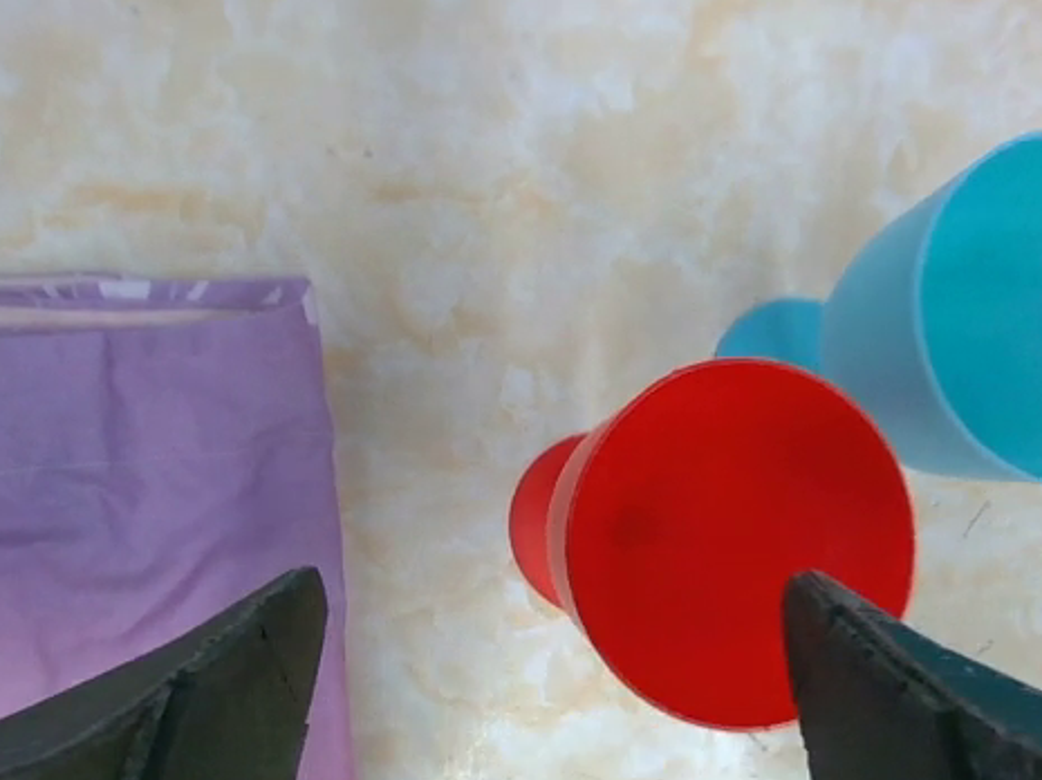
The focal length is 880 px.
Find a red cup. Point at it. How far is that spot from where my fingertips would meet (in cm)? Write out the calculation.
Where the fingertips would meet: pixel (554, 596), depth ~ 14.9 cm
Red cup: pixel (749, 442), depth ~ 22.7 cm
Ahead = object depth - fingertip depth = 22.7 - 14.9 = 7.8 cm
Right of the fingertips ~ 5.1 cm
Down from the fingertips ~ -3.0 cm
Total distance = sqrt(ahead**2 + right**2 + down**2) = sqrt(7.8**2 + 5.1**2 + (-3.0)**2) = 9.8 cm
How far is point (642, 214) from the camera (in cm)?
36.2
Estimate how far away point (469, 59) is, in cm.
35.5
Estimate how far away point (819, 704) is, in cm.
12.9
